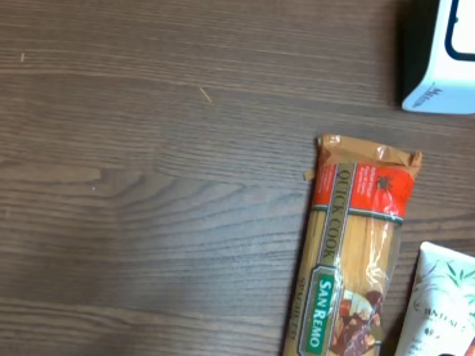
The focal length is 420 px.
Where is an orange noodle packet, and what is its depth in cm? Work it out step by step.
Pixel: (367, 171)
Edges: (293, 296), (381, 311)
Span in the image = sqrt((381 - 293)^2 + (311 - 296)^2) = 89 px
Actual span ≈ 7.2 cm
Depth = focal length * actual span / span in the image = 420 * 7.2 / 89 = 34.0 cm
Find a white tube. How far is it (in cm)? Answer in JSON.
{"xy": [461, 282], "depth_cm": 35.4}
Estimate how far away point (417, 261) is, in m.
0.397
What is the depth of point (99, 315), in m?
0.372
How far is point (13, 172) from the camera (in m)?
0.377
